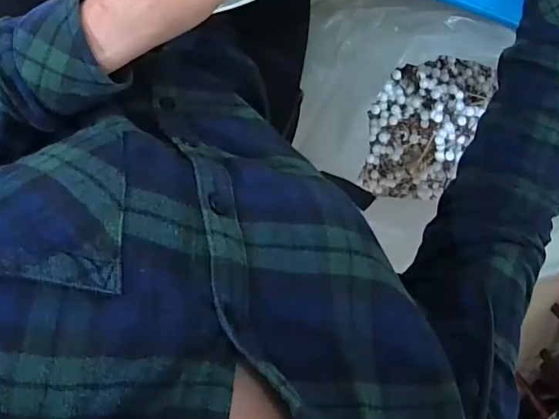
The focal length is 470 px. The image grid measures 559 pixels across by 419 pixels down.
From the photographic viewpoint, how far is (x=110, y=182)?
188mm

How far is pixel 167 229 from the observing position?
7.55 inches

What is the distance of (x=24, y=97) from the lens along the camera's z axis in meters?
0.211

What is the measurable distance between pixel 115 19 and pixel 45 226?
0.103 meters

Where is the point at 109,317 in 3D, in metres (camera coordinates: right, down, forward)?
(-0.060, 0.041, 0.162)

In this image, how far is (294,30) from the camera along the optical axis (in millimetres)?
529

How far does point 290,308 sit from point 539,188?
0.249 m

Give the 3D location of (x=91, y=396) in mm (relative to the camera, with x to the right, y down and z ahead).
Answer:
(-57, 64, 141)

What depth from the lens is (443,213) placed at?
16.05 inches

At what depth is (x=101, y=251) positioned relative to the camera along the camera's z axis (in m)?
0.170

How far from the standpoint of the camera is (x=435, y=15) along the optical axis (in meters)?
0.453

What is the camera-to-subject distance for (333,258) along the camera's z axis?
222 mm

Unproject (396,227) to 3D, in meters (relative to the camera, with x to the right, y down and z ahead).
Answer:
(0.170, 0.028, 0.665)

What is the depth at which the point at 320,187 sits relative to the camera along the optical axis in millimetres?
248
